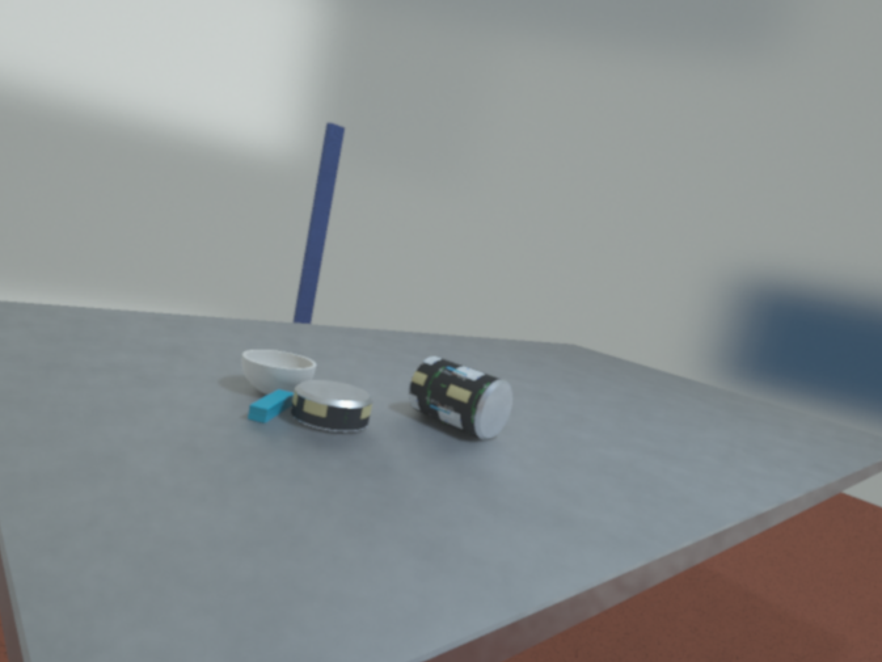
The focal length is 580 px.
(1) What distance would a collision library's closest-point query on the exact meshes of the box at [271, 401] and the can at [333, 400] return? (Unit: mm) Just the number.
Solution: 8
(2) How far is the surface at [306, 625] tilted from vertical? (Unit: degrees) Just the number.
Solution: 90
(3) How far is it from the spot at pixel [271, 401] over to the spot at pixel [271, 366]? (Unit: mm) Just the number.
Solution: 60
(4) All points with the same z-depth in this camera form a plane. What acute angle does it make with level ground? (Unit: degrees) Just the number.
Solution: 83
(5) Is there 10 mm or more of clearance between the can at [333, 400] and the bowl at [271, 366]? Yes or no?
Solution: yes
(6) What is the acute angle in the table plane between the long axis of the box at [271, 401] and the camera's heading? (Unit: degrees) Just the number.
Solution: 5
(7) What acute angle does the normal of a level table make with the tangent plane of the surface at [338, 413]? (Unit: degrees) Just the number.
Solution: 1
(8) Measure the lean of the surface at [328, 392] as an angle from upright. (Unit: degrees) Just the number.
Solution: 89
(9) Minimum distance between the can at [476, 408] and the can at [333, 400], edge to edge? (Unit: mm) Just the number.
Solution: 72
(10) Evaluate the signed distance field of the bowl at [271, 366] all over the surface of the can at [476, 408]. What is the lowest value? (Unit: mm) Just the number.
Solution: 116
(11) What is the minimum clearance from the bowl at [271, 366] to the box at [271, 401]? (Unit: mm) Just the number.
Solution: 6
